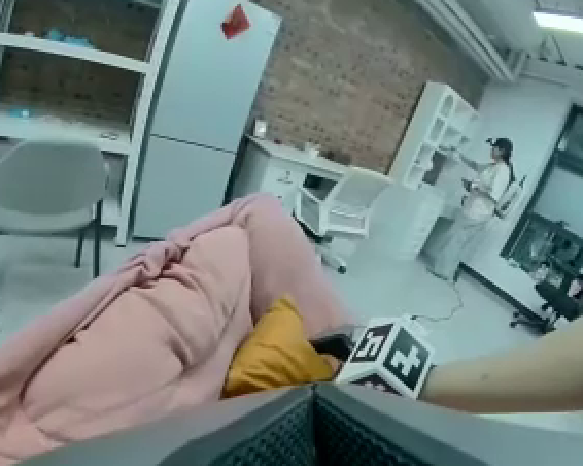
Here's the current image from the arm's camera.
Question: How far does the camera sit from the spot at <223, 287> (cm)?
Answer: 35.3 cm

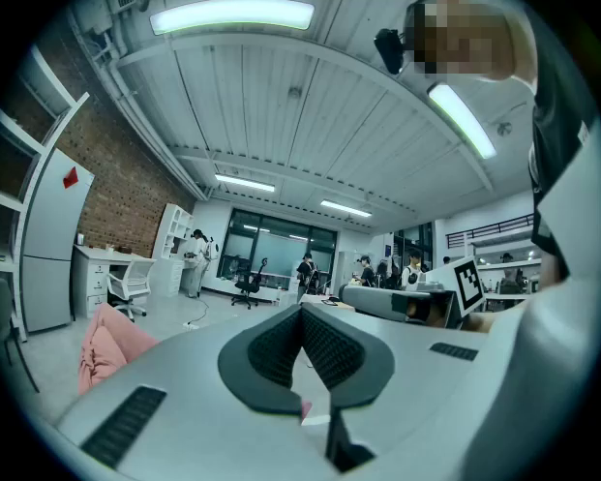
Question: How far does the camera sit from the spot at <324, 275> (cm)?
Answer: 458.6 cm

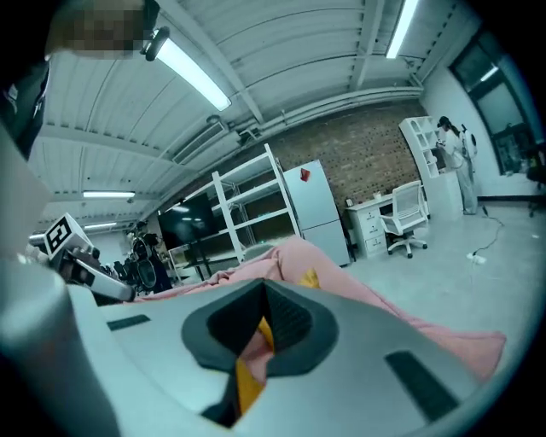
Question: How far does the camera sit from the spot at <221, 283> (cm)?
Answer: 31.8 cm

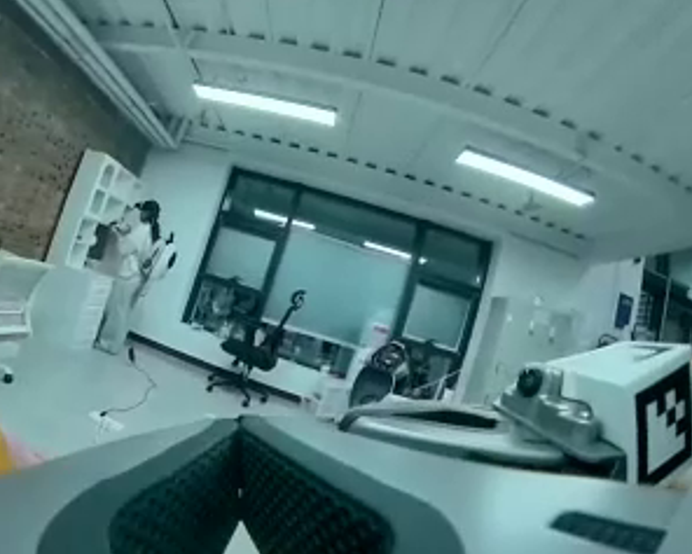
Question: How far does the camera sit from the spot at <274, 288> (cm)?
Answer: 414.8 cm

